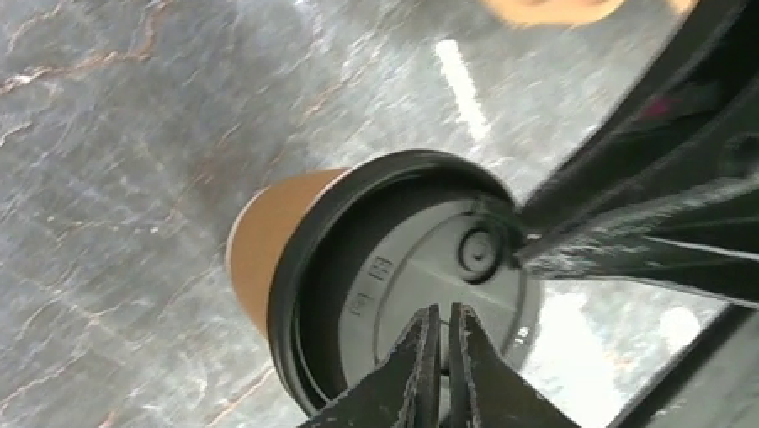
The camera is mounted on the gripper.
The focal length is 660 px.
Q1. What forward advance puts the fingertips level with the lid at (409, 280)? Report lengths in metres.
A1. 0.020 metres

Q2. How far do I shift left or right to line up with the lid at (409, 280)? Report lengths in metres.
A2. 0.009 metres left

